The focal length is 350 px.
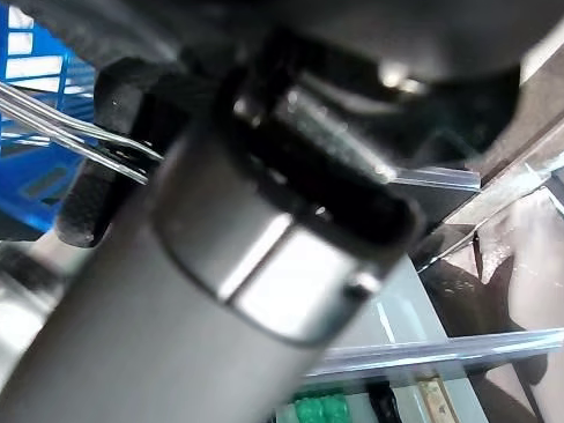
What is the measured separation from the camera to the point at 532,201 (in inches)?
38.46

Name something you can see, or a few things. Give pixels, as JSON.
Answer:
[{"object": "basket", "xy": [17, 118]}]

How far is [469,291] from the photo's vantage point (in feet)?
3.540

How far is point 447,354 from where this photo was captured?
61.6cm

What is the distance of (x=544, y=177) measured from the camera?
3.051 feet

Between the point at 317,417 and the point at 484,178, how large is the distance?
27.33 inches

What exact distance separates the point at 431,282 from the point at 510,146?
470 millimetres

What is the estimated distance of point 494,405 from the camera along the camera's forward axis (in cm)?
101.4

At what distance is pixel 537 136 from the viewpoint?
31.95 inches

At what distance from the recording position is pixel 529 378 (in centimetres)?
95.6

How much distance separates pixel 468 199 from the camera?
94.2 cm

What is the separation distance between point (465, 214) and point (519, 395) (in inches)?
20.54

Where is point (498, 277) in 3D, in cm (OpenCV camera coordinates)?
(61.0, 19.1, 102.8)

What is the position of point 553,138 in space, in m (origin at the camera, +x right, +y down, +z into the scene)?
(0.574, -0.154, 0.801)

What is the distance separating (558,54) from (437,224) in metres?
0.453
